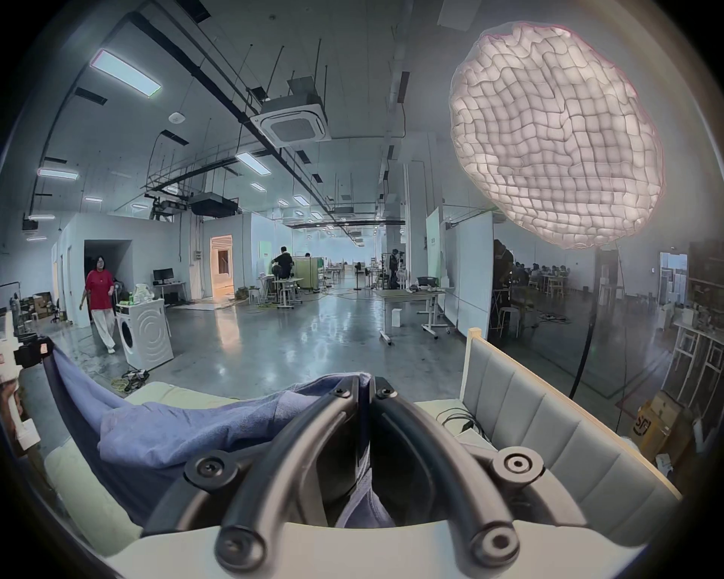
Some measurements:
Looking through the camera, pixel (x=339, y=222) is about 6.75 m away.
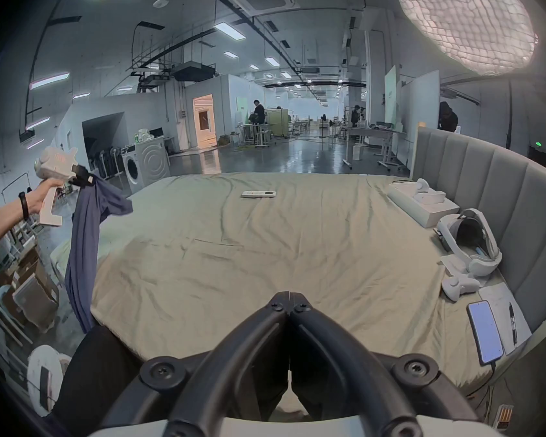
Looking through the camera, pixel (x=432, y=303) is about 0.27 m away.
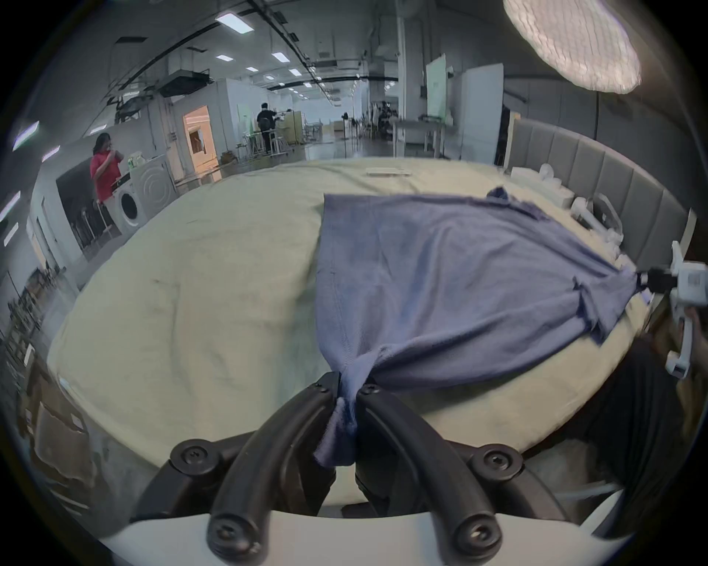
Looking through the camera, pixel (x=347, y=266) is about 0.28 m away.
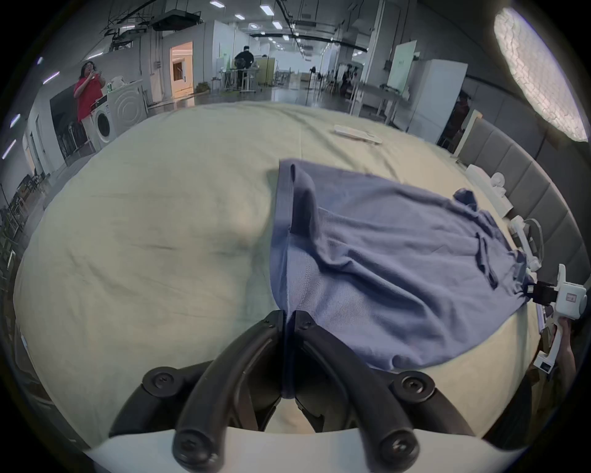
Looking through the camera, pixel (x=373, y=149) is about 0.39 m away.
